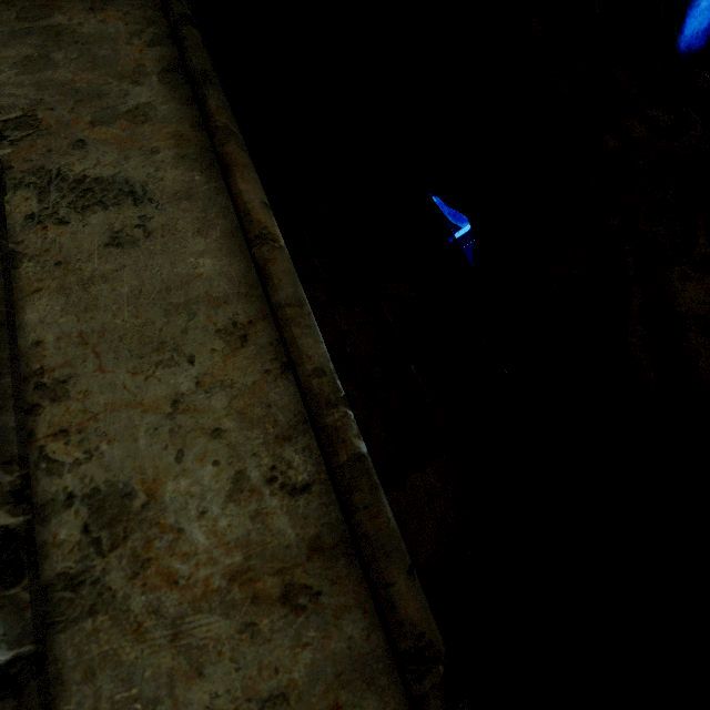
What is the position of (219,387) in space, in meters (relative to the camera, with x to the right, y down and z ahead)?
(-0.33, 0.08, 0.87)

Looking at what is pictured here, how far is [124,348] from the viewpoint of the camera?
0.89 m

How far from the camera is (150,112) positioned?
118 cm

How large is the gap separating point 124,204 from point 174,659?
3.73ft

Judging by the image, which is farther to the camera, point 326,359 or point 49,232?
point 49,232

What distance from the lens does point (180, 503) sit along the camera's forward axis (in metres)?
0.77

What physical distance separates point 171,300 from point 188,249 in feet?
0.54

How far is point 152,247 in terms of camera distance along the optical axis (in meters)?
1.00

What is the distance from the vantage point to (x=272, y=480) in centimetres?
80

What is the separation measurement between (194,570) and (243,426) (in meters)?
0.30

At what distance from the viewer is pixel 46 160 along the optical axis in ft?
3.55

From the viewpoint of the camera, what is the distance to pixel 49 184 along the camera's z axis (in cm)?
105

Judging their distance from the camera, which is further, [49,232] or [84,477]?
[49,232]

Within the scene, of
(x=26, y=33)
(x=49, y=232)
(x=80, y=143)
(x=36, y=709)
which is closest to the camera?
(x=36, y=709)

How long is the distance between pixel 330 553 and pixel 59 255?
1.05 m

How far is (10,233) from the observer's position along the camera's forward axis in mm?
985

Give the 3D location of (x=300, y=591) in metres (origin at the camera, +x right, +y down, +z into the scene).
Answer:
(-0.11, 0.49, 0.73)

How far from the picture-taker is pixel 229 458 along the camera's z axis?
81 cm

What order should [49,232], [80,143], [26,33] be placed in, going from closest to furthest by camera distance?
[49,232]
[80,143]
[26,33]

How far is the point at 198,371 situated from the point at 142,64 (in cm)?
119

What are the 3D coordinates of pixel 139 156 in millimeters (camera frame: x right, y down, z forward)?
(-675, -619, 1110)

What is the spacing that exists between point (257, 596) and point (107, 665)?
0.29 meters
